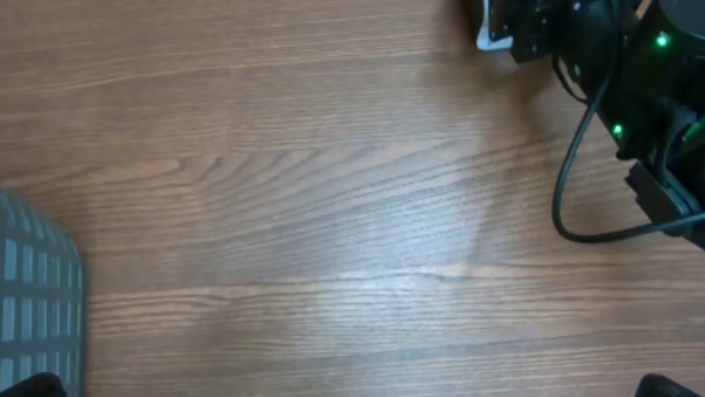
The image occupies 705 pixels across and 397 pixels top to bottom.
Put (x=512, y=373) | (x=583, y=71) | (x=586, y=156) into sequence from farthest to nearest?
(x=586, y=156)
(x=512, y=373)
(x=583, y=71)

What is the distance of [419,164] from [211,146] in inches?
7.91

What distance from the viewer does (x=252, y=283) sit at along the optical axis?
1.600ft

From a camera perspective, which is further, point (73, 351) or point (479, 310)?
point (479, 310)

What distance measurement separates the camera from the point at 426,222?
0.51 metres

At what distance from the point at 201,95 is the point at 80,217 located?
0.16 m

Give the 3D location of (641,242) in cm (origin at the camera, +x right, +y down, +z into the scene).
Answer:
(27.3, 4.2, 51.4)

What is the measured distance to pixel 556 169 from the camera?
20.71 inches

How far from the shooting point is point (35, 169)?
0.50 m

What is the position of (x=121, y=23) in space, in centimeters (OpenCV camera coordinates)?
(-23.4, -17.6, 54.0)

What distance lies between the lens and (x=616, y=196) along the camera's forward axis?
523mm

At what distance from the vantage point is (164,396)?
1.513ft

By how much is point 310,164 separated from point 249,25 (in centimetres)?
15.9

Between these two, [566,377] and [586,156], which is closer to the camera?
[566,377]

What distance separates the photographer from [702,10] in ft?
1.02

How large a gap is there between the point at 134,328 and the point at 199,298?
0.06 m

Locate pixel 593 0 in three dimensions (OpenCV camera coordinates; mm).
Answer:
(171, -141, 390)

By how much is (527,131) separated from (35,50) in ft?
1.62

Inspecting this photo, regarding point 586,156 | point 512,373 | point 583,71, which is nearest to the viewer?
point 583,71

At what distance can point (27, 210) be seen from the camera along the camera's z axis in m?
0.37

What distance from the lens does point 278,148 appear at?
0.52 meters

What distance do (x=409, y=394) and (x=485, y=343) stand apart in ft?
0.27

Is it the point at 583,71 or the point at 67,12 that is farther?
the point at 67,12
